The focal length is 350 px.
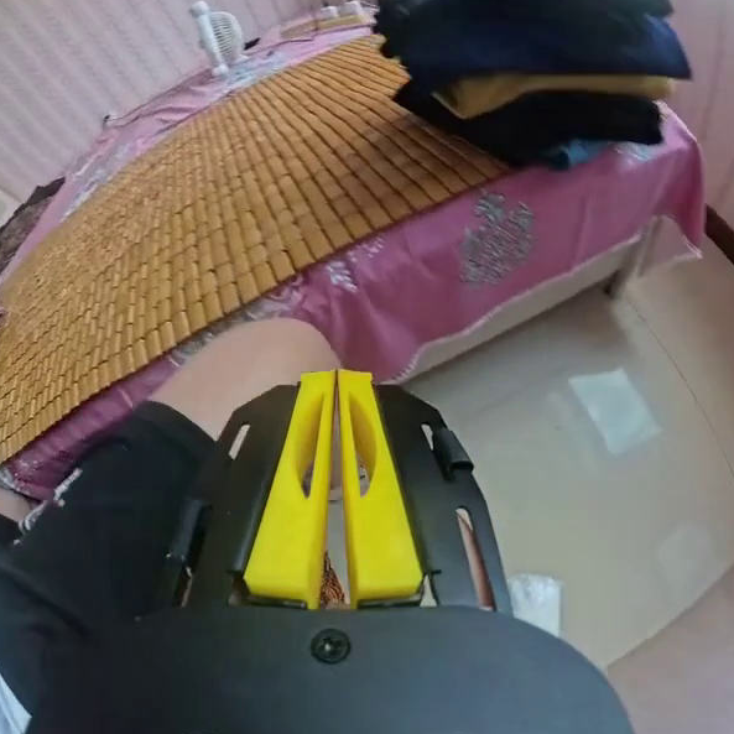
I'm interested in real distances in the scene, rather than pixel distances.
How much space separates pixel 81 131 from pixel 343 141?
6.408 feet

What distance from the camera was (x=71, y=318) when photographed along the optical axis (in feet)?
1.633

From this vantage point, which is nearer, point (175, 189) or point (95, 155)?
point (175, 189)

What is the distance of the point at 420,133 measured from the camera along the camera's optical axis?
44.4cm

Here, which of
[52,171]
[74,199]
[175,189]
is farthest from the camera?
[52,171]

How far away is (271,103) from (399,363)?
27.01 inches

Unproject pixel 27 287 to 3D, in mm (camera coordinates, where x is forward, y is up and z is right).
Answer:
(670, 234, -955)

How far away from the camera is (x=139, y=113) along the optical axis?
1.147m

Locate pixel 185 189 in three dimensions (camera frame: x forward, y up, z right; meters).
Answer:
(0.561, 0.346, -0.344)

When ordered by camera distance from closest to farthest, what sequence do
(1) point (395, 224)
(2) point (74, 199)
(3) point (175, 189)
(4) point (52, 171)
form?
1. (1) point (395, 224)
2. (3) point (175, 189)
3. (2) point (74, 199)
4. (4) point (52, 171)

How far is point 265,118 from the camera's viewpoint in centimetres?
62.1

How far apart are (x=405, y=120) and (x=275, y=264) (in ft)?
1.069

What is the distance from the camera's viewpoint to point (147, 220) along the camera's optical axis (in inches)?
21.71

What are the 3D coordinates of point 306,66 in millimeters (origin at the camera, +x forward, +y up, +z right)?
(762, 859, -149)

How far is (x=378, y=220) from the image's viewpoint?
0.383 meters

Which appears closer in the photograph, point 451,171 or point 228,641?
point 228,641

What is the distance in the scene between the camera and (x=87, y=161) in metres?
1.092

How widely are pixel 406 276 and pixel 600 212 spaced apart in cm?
33.9

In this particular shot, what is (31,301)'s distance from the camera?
24.18 inches

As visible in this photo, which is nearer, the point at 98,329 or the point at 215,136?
the point at 98,329

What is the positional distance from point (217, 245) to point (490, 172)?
1.231ft

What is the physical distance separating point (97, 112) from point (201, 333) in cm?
201.1

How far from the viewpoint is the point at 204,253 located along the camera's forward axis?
44.4 cm
